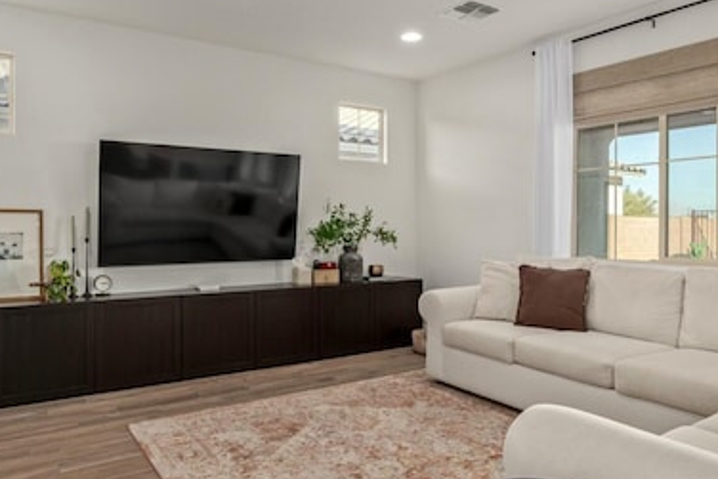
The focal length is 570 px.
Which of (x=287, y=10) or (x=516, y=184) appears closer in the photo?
(x=287, y=10)

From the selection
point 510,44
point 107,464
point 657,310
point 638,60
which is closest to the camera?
point 107,464

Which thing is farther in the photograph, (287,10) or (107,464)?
(287,10)

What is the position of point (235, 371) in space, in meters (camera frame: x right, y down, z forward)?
(-0.99, 1.05, 4.62)

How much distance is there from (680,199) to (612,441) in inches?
132

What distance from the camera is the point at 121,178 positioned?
4.39 meters

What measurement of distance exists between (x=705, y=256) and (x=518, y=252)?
58.7 inches

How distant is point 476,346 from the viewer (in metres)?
3.88

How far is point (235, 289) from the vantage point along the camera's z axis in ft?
15.7

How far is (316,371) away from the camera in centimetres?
469

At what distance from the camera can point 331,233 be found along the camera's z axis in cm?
534

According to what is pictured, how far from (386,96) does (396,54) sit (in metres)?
0.83

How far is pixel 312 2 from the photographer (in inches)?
159

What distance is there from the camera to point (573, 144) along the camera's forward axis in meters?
4.70

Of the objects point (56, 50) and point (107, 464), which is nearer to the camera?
point (107, 464)

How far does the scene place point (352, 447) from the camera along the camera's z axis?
121 inches

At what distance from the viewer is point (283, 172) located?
5.17 m

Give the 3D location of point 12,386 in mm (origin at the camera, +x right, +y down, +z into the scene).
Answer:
(-2262, 955, 3745)

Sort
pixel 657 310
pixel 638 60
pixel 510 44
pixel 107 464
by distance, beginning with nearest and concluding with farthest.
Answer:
1. pixel 107 464
2. pixel 657 310
3. pixel 638 60
4. pixel 510 44

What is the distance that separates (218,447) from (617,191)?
347 centimetres

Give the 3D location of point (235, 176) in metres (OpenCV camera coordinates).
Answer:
(-1.06, -0.55, 4.91)

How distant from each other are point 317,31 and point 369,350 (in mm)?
2846

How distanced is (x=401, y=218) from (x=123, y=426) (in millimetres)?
3628
